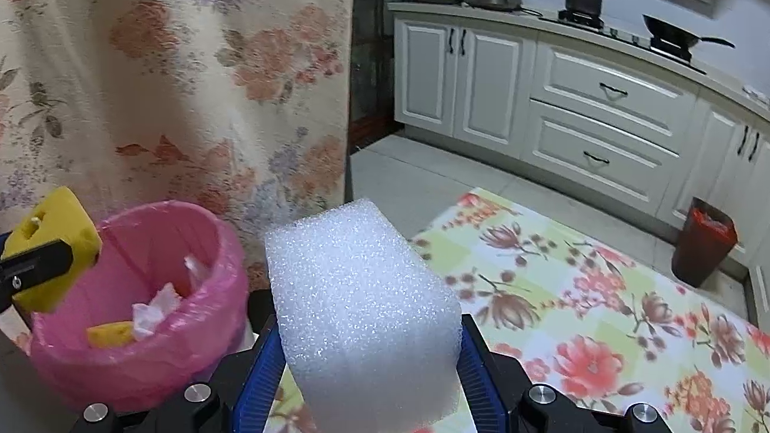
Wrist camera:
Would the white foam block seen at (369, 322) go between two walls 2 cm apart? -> No
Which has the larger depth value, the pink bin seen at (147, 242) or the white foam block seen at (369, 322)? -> Of the pink bin seen at (147, 242) and the white foam block seen at (369, 322), the more remote from the camera is the pink bin.
